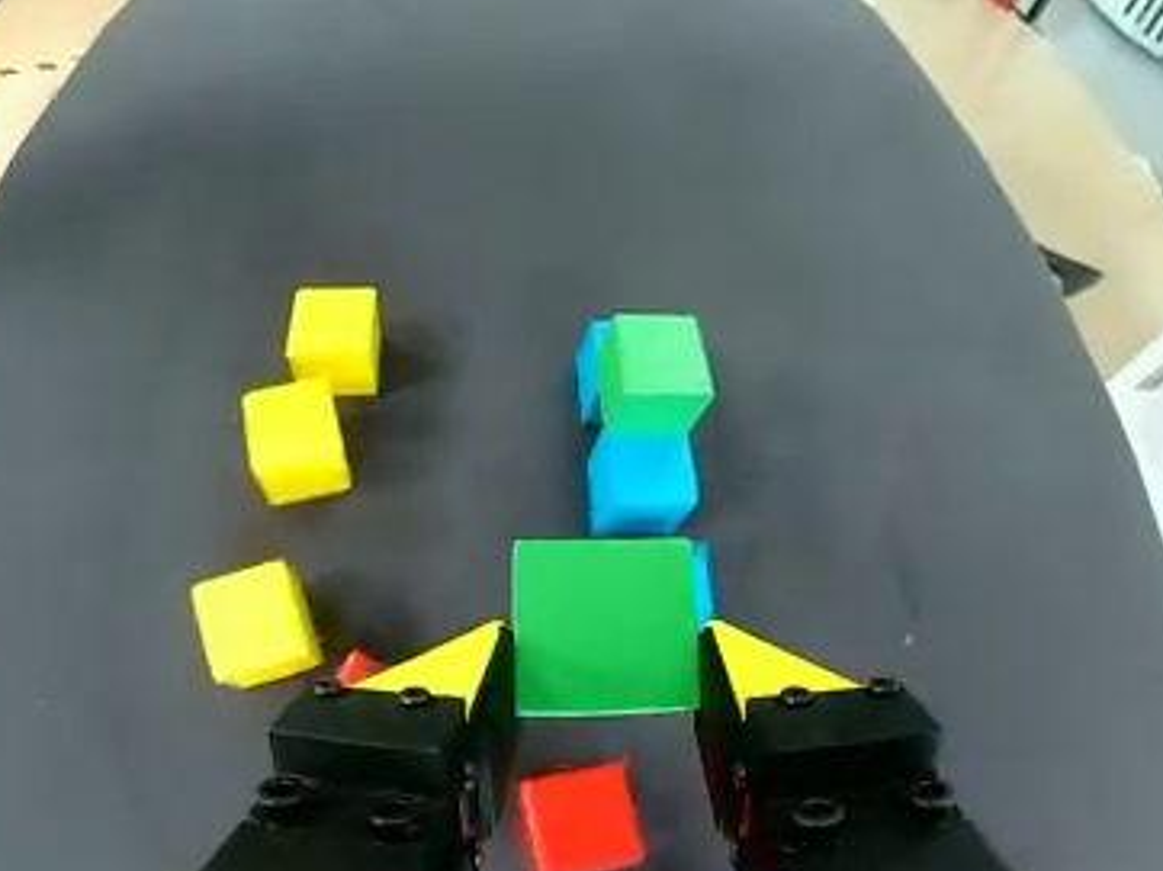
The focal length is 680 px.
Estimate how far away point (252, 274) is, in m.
0.26
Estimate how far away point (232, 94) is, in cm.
31.9
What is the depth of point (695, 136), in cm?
38.2
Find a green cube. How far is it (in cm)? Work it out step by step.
Pixel: (605, 621)
Edge pixels: (512, 630), (705, 624)
Span in the image = √((705 - 512)² + (630 - 624)²) = 193 px
Physical span ≈ 3.3 cm
Distance from the camera = focal length × physical span / span in the image = 680 × 3.3 / 193 = 11.6 cm
